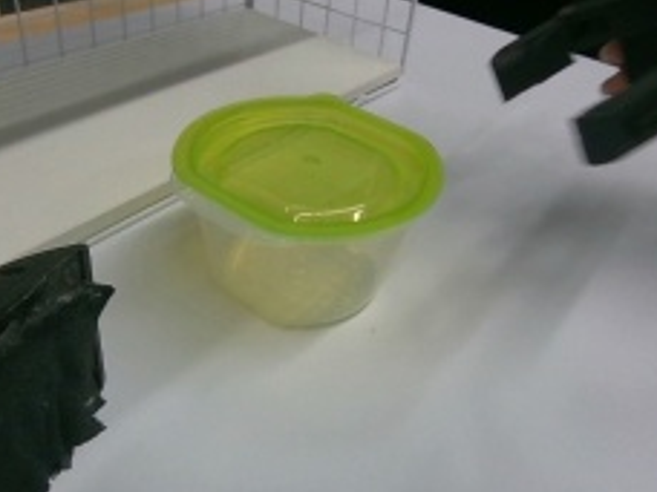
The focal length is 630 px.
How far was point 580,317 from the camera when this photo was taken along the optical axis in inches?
11.27

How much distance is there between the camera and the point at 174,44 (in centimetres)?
44.7

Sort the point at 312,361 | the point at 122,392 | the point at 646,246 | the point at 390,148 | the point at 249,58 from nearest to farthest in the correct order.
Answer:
the point at 122,392, the point at 312,361, the point at 390,148, the point at 646,246, the point at 249,58

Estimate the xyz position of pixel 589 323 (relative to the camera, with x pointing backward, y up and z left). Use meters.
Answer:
(-0.283, -0.036, -0.120)

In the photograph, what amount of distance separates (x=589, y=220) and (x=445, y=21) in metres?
0.335

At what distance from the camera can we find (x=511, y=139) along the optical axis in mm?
423

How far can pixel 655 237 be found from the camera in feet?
1.143

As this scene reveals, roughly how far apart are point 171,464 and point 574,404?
0.505 ft

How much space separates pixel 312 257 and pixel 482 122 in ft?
0.858

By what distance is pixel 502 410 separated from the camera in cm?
23.8

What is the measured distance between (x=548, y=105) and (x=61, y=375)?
1.523 feet

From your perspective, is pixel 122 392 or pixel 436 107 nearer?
pixel 122 392

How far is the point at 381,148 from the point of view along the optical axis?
0.273 metres

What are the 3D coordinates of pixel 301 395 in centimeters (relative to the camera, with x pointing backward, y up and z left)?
(-23.3, -5.6, 1.0)

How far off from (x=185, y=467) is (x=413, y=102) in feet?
1.063

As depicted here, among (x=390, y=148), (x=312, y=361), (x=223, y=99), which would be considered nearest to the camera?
(x=312, y=361)

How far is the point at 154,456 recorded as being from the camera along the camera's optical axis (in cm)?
20.7

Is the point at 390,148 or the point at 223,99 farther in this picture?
the point at 223,99

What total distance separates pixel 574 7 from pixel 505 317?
0.493 ft

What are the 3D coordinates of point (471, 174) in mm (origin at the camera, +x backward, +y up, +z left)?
(-382, 44, -88)

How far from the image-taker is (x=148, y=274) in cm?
27.7

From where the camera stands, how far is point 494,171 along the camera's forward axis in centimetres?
38.7
